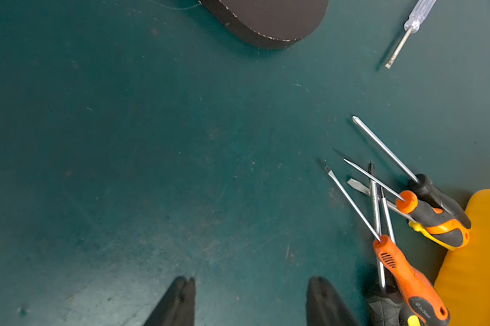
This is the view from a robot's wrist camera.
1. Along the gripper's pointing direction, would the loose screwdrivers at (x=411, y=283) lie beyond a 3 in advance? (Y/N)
Y
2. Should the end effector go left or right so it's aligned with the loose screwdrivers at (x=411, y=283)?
right
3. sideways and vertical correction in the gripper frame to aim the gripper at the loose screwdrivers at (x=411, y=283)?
5.0 in right and 4.7 in down
